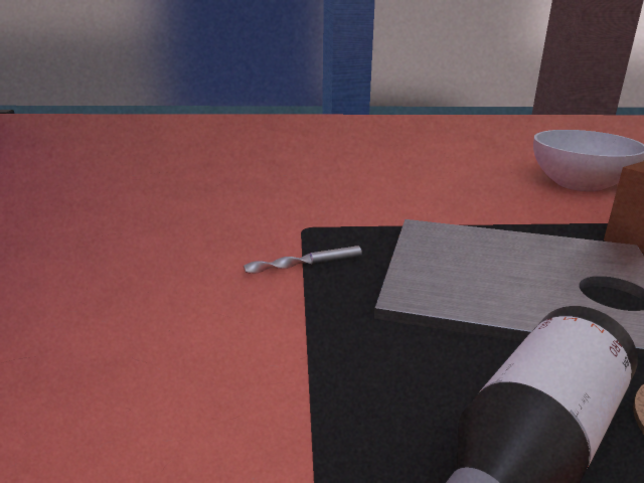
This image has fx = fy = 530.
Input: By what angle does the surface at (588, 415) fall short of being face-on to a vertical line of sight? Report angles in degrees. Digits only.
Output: 49
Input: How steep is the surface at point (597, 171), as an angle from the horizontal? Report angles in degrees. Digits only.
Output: 69
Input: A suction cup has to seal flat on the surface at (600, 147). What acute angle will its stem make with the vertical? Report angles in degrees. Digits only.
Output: 71
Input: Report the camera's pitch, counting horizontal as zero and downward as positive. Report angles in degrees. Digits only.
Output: 25
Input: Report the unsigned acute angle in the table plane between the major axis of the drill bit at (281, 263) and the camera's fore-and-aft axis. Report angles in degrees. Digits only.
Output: 70
